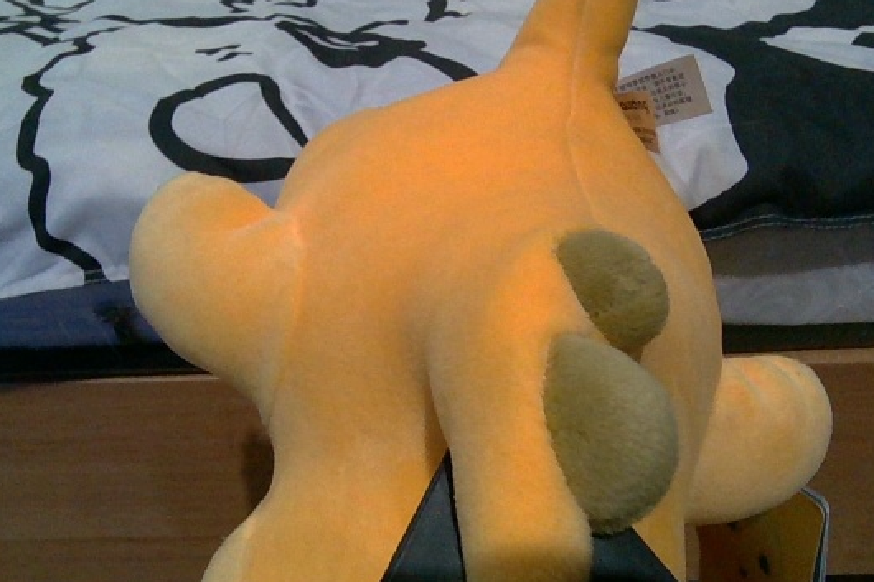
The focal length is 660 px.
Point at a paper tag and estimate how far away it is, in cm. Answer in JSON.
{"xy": [676, 88], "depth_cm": 27.9}
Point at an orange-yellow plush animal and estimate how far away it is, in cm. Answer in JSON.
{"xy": [485, 226], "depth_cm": 12.2}
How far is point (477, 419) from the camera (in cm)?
7.2
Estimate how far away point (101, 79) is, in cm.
28.6
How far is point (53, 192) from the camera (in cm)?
25.1
